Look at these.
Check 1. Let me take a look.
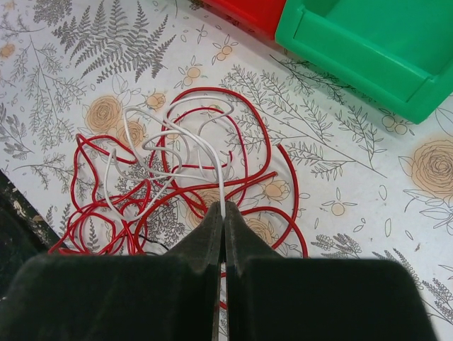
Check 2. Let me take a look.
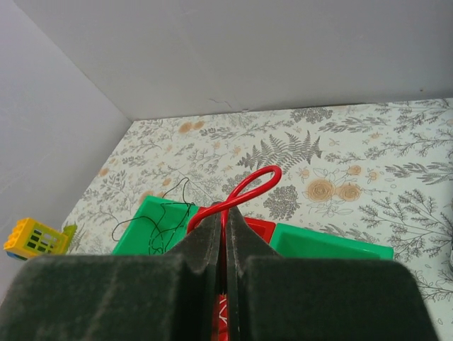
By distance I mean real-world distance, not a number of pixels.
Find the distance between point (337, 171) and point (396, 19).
~21 cm
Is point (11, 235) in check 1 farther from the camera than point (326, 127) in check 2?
No
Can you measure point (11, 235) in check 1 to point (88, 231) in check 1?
~9 cm
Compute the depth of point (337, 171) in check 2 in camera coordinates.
~42 cm
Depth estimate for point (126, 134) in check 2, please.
~81 cm
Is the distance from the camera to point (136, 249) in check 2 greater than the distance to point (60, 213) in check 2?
No
